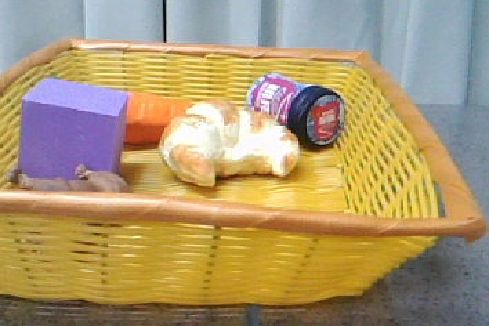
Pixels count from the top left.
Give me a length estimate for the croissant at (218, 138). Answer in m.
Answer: 0.095 metres
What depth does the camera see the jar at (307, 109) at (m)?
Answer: 0.524 metres
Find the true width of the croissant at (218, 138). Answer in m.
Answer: 0.054 metres
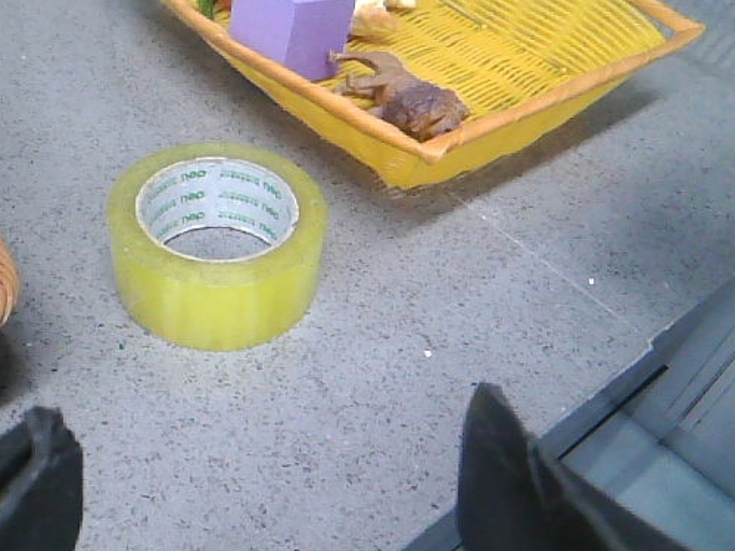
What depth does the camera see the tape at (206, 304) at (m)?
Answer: 0.339 metres
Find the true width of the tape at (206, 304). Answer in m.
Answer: 0.101 metres
